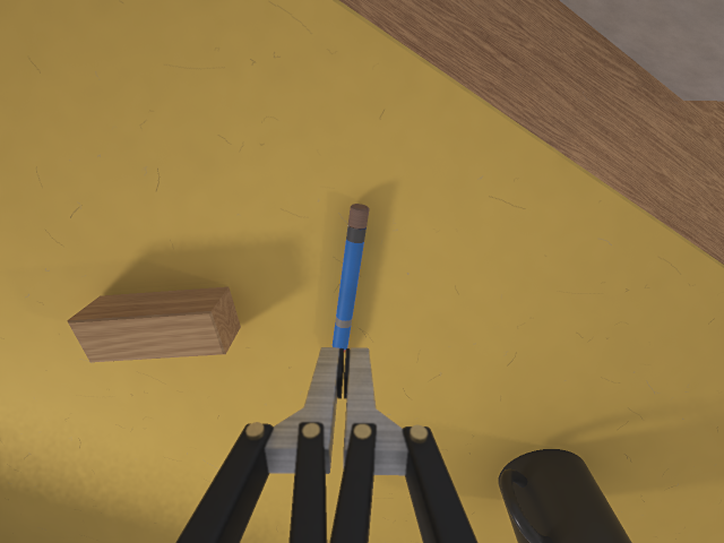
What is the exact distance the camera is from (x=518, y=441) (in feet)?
1.08

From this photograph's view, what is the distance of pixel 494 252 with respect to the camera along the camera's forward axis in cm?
24.4

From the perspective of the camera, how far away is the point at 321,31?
0.616 ft

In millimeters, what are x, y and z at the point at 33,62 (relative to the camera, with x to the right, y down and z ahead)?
(-185, -117, 197)

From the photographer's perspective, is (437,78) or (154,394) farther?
(154,394)

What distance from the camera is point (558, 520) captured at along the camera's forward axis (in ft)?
0.93

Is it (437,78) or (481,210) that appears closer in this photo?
(437,78)

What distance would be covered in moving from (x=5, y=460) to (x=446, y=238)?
48.6cm

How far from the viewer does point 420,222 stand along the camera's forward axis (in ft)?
0.77

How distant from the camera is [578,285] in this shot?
0.26 meters

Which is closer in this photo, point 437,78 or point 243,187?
point 437,78

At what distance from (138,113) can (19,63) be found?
0.214 ft

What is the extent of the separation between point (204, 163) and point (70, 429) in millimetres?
303

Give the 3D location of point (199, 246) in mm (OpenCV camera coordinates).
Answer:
(-114, -18, 245)

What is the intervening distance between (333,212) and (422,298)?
3.63 inches

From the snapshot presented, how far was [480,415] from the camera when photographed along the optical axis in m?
0.32

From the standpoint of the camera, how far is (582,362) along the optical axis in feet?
0.94
